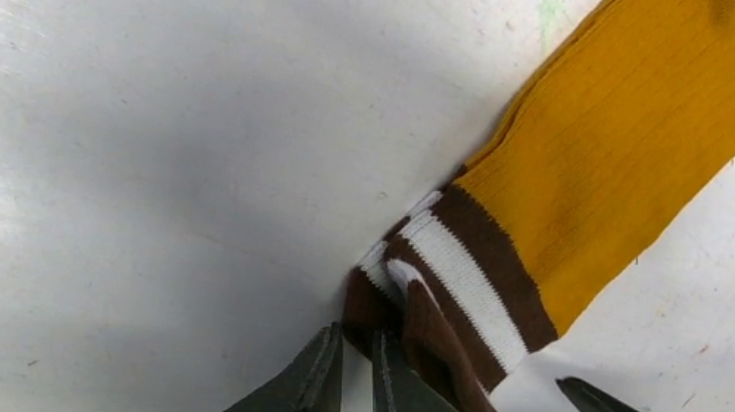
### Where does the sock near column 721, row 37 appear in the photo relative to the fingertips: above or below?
above

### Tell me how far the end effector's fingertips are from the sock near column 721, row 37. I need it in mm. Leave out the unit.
154

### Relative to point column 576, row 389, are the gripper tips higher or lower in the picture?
higher

